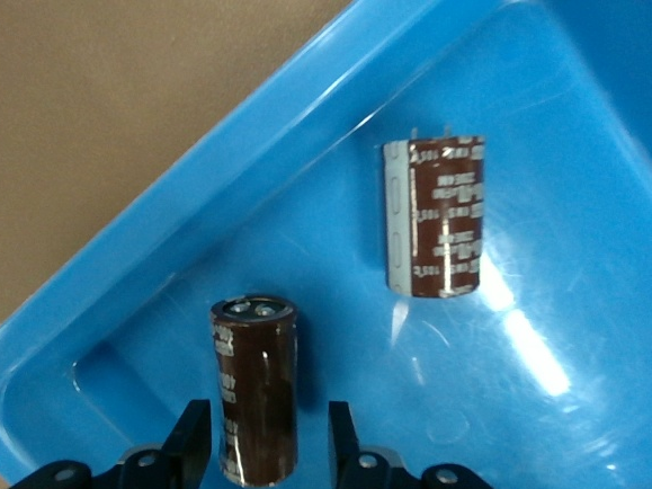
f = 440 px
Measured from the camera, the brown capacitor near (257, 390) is 14 centimeters away.
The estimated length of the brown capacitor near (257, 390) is 6 centimeters.
